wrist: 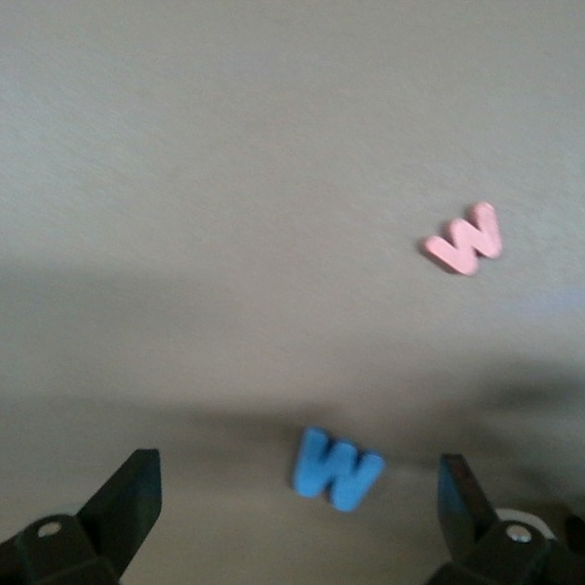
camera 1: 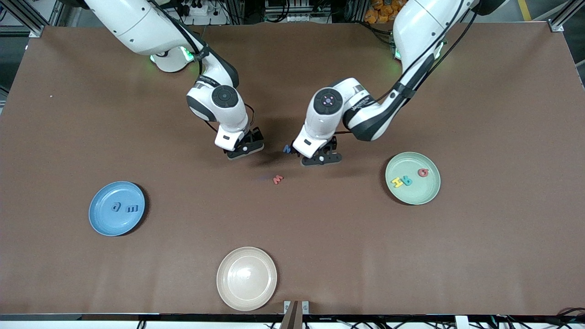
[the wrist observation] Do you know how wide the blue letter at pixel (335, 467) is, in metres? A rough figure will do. 0.04 m.
